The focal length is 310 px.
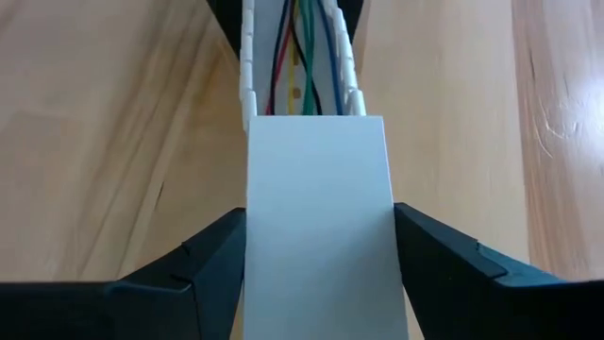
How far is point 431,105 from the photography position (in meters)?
0.156

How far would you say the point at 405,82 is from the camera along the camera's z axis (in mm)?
161

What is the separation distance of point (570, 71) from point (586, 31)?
3.0cm

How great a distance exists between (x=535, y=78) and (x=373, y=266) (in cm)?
14.4

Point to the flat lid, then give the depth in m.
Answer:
[319,208], 0.098 m

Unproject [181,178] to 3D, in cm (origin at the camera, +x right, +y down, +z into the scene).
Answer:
(-5.8, 0.4, 14.7)

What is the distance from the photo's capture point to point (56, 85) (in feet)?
0.539

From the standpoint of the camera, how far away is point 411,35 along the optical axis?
17.1cm

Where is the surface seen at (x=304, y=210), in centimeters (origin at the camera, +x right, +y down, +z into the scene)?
(0.1, 1.2, 9.7)

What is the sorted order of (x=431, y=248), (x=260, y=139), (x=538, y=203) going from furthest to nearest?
(x=538, y=203) > (x=260, y=139) > (x=431, y=248)

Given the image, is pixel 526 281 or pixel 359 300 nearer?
pixel 526 281

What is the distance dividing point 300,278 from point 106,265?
9.8 centimetres

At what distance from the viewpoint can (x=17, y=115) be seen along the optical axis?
0.159 metres

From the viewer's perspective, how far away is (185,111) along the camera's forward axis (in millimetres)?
159

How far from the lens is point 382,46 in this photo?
169 mm

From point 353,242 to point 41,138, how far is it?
16.5cm

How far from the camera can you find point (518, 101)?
155mm

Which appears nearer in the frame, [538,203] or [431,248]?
[431,248]
